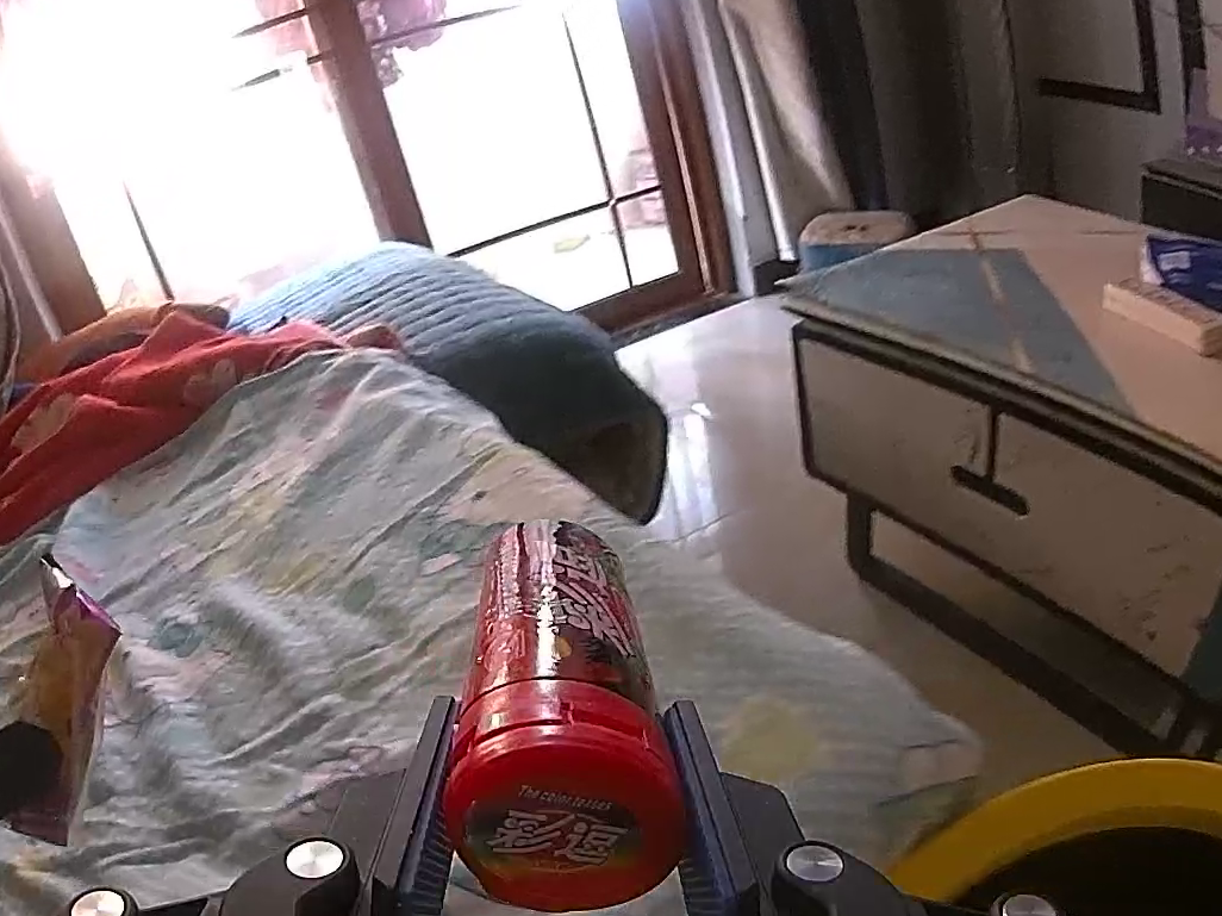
<question>To back away from the wrapper at (63,703), should the gripper move toward the right or left side of the image? Return JSON.</question>
<answer>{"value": "right"}</answer>
<question>A point further along the ray from the red cylindrical candy tube at (559,683) past the wrapper at (63,703) lies on which side of the wrapper at (63,703), right or left? Return JSON.</question>
<answer>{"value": "left"}</answer>
